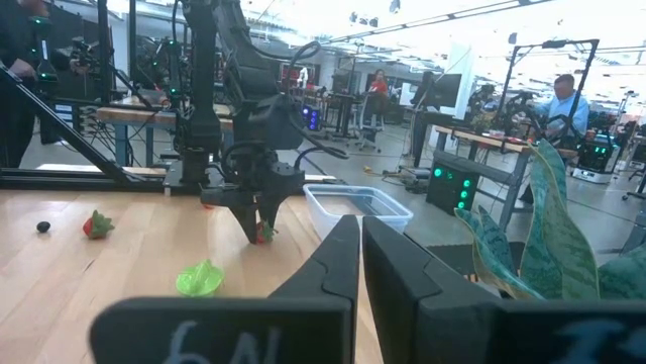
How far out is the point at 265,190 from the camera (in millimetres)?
513

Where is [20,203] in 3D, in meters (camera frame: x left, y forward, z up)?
(0.541, 0.583, -0.044)

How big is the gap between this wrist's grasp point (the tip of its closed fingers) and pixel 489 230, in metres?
0.16

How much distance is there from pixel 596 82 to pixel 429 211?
118.30 inches

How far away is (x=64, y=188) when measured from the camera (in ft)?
2.19

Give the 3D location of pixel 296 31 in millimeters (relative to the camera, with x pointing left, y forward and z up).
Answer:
(391, 4989, 2247)

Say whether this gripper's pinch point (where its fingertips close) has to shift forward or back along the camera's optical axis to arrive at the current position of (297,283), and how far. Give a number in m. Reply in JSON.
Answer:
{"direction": "back", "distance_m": 0.046}

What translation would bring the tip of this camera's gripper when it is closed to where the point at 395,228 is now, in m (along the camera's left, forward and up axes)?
(-0.116, 0.457, -0.065)

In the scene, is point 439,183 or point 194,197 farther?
point 439,183

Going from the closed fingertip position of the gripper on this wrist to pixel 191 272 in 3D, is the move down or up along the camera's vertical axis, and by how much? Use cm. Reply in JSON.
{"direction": "down", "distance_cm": 10.1}

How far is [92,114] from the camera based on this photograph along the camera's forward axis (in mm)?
2008

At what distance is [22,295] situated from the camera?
14.33 inches

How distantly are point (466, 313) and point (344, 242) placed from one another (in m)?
0.04

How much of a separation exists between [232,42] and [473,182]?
272.6 cm

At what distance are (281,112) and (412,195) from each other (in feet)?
10.18

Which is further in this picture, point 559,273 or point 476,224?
point 559,273

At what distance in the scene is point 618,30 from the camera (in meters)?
3.87

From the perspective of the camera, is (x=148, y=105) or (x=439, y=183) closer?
(x=148, y=105)

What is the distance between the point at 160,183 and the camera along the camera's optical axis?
731mm

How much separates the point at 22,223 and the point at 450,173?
2.95 m

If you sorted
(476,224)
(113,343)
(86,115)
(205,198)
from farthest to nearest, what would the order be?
(86,115) > (205,198) > (476,224) > (113,343)

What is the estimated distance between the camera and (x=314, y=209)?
0.57 m

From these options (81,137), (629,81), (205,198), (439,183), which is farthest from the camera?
(629,81)

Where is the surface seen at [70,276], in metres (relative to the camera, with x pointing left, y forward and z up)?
(0.316, 0.407, -0.122)

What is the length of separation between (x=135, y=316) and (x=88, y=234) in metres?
0.59

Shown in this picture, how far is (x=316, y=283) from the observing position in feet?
0.21

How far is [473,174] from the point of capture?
2.82 metres
